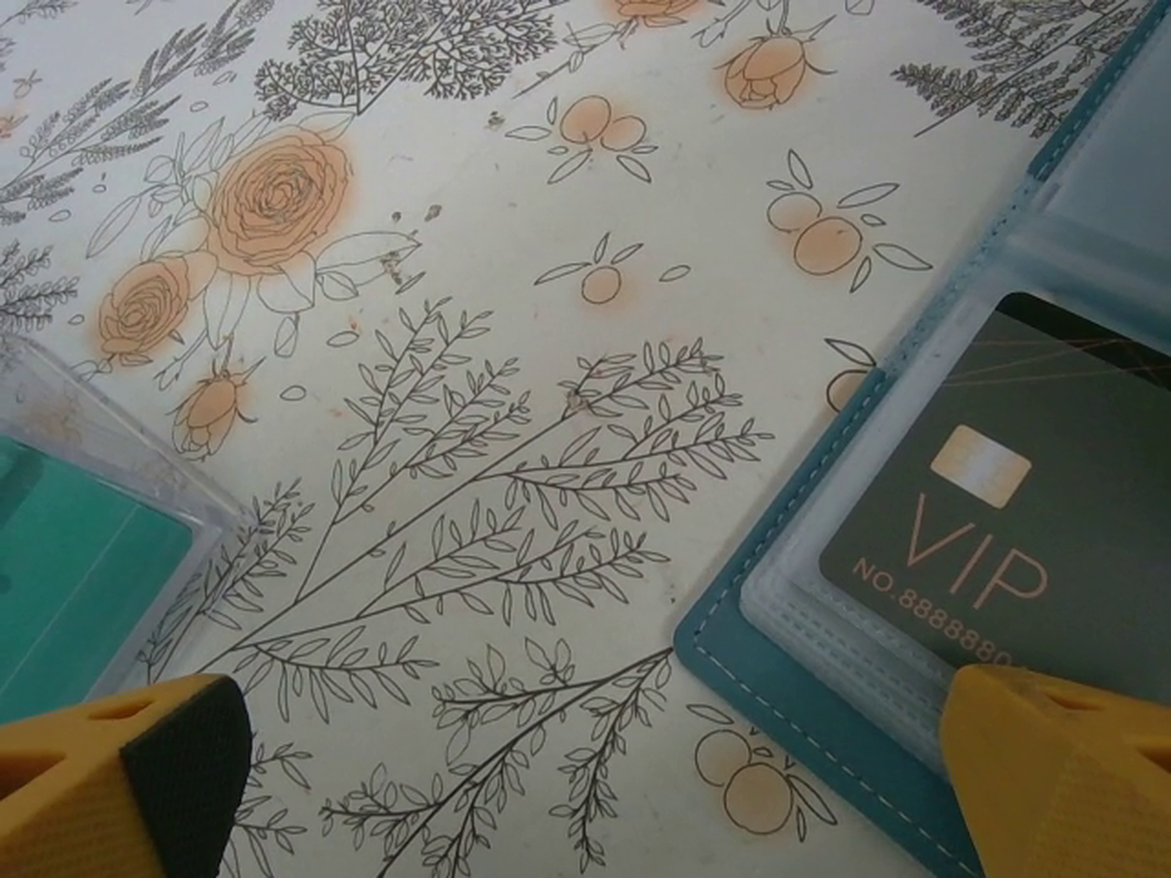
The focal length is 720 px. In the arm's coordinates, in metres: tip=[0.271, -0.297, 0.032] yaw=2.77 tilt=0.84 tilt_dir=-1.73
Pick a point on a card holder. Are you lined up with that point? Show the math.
Card holder: pixel (800, 675)
Where the gripper would land if lowered vertically: (630, 709)
Gap right in the image ≈ 0.027 m
Gap up in the image ≈ 0.004 m
Image right, in the arm's axes = (cos(yaw), sin(yaw)) = (cos(2.77), sin(2.77)) = (-0.932, 0.363)
Image up, in the arm's axes = (-sin(yaw), cos(yaw)) = (-0.363, -0.932)
Move = gap right * image right + gap up * image up = 0.027 * (-0.932, 0.363) + 0.004 * (-0.363, -0.932) = (-0.027, 0.006) m
Goal = tip + move = (0.271, -0.297) + (-0.027, 0.006) = (0.244, -0.291) m
Length of the move = sqrt((-0.027)^2 + 0.006^2) = 0.028 m
Lined up (within 0.02 m)? 0.028 >= 0.02, so no
